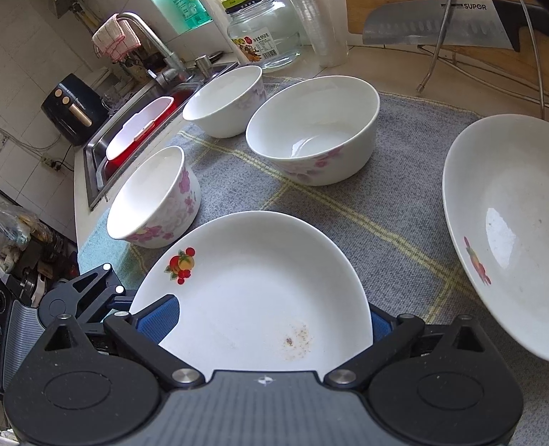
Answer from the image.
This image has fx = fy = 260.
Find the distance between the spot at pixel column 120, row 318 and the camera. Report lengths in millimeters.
Roughly 81 millimeters from the viewpoint.
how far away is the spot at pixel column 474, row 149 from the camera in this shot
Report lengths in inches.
6 inches from the camera.
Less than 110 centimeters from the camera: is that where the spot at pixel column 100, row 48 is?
Yes
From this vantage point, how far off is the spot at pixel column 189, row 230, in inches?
10 inches from the camera.
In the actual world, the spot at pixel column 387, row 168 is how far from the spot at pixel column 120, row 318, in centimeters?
They're about 20 centimeters apart.
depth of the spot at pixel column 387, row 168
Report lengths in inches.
Depth: 8 inches.
